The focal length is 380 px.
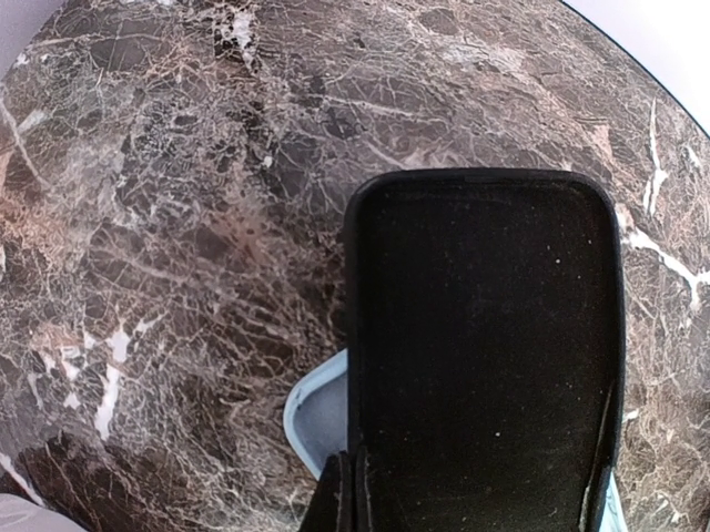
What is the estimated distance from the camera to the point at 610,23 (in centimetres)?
15.0

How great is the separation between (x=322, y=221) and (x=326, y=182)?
1.3 centimetres

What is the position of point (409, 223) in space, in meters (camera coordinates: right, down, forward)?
(0.019, -0.013, 0.113)

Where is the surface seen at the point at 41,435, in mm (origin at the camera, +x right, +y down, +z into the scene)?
(-109, 60, 97)

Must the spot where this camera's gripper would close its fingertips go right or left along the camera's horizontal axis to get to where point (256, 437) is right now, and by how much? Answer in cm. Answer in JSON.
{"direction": "left", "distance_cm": 3.0}

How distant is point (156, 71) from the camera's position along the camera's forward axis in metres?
0.116

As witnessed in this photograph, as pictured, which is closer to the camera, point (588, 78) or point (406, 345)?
point (406, 345)

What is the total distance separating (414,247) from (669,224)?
0.134 m

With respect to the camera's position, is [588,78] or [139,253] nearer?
[139,253]

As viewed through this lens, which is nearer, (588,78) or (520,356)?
(520,356)

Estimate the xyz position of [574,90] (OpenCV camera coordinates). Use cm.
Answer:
(10.1, -7.8, 13.4)

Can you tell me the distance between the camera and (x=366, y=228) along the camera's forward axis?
113 millimetres

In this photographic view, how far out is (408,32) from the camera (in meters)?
0.128

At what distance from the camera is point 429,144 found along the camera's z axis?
12.3 cm

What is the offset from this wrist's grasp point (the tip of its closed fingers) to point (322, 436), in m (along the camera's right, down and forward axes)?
(-0.009, -0.004, 0.013)

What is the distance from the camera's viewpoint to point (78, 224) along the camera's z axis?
108mm

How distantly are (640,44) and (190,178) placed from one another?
0.823 feet

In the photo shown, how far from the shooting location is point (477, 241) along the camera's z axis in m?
0.114

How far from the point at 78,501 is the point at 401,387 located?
0.124 metres

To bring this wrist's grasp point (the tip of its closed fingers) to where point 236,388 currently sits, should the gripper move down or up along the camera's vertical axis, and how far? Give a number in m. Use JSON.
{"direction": "up", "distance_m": 0.018}

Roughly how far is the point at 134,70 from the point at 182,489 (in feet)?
0.492

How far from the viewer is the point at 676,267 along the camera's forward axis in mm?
131

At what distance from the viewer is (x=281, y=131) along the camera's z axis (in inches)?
4.65

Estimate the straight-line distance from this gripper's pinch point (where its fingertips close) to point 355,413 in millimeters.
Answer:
17

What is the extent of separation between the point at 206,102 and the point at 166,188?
0.109 ft
